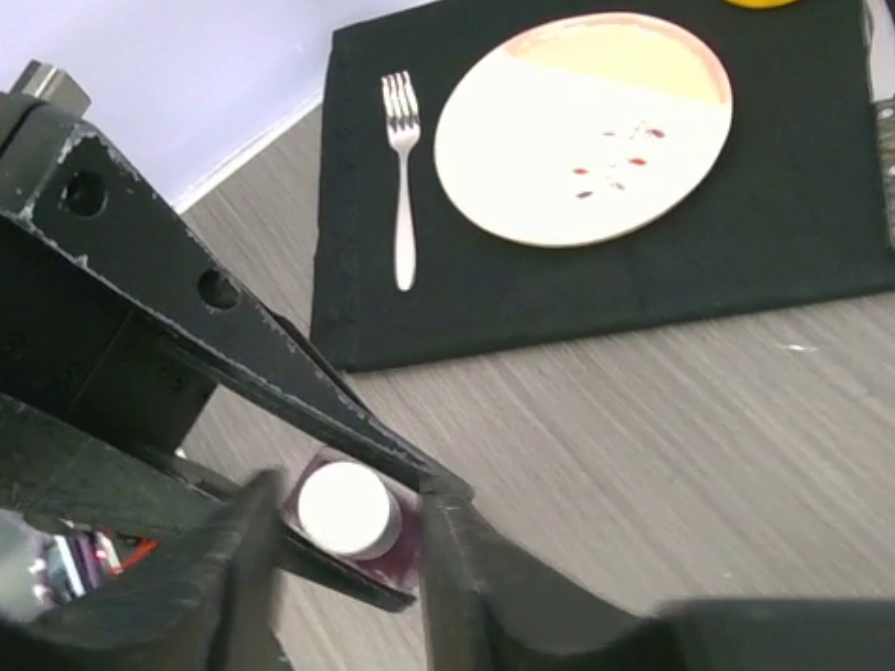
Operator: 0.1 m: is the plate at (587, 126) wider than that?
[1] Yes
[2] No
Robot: 1
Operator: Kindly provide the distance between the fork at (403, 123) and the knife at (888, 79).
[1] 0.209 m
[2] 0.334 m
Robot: 2
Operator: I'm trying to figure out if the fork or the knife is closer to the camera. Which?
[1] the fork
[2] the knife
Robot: 2
